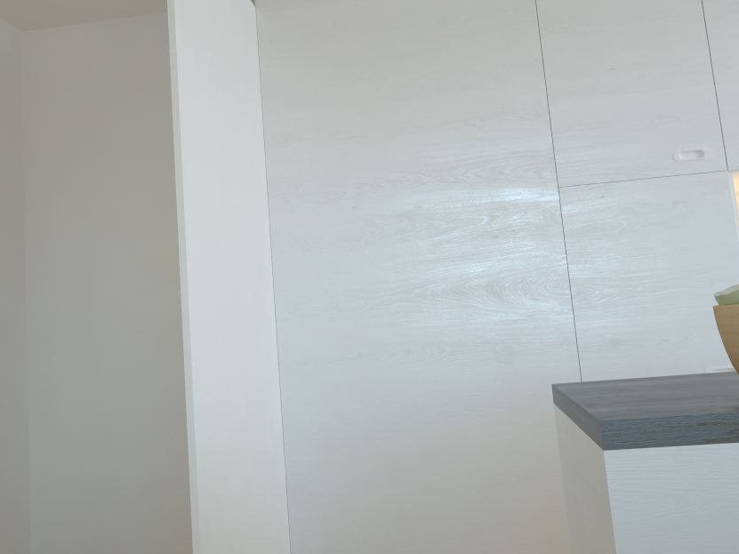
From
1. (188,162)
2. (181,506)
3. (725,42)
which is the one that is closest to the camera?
(188,162)

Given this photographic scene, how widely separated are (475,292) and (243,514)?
1.13 metres

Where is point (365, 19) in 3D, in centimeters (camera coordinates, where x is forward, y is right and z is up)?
(303, -1, 101)

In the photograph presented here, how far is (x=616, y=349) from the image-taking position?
286 cm

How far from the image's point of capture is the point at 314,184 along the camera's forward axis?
302cm

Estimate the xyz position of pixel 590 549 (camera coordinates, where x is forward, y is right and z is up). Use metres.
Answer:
(1.38, 0.37, -0.46)

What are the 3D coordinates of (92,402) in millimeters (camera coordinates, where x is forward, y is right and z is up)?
(3710, -1293, -581)

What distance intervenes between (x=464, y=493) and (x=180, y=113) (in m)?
1.69

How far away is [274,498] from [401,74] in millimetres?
1624

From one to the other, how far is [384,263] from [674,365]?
109 centimetres

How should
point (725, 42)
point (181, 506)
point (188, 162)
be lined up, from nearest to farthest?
point (188, 162)
point (725, 42)
point (181, 506)

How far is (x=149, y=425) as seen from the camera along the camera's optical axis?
145 inches

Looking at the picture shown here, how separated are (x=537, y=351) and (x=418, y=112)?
3.27ft

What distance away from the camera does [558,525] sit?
9.38 feet

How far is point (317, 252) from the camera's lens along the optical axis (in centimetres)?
300

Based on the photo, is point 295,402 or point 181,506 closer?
point 295,402

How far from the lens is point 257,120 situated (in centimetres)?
297

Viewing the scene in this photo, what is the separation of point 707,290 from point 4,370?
296cm

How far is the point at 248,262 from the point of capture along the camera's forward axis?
2681mm

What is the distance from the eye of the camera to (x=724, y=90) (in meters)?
2.86

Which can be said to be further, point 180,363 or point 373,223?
point 180,363

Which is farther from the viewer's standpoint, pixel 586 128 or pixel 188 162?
pixel 586 128

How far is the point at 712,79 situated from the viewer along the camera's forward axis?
9.40 feet
